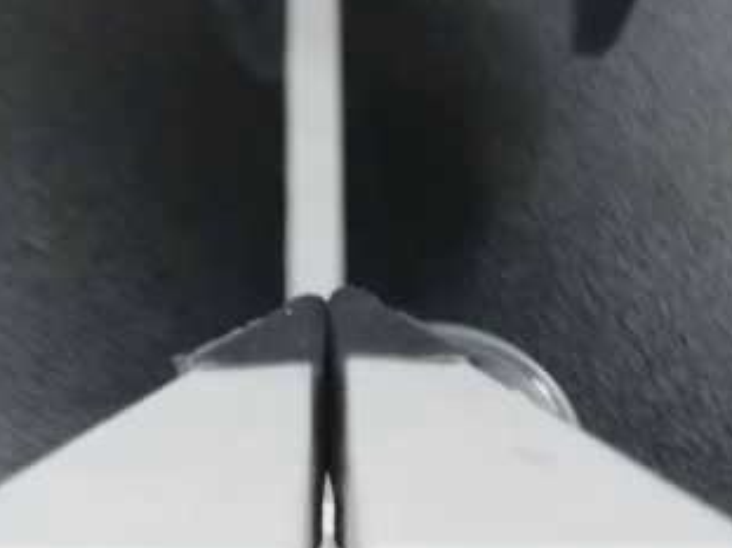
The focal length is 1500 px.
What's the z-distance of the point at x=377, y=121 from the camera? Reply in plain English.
Roughly 28 cm.
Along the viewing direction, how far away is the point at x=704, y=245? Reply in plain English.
That's 27 cm.
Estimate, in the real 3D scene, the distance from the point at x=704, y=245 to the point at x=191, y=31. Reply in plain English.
11 cm
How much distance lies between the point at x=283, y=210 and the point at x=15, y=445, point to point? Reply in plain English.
Straight line: 6 cm.
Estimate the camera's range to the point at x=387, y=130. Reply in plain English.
Estimated at 28 cm.
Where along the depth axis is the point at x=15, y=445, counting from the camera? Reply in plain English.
The point at x=15, y=445 sits about 26 cm away.
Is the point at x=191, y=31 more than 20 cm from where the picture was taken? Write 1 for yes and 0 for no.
1
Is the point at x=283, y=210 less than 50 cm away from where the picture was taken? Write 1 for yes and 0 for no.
1
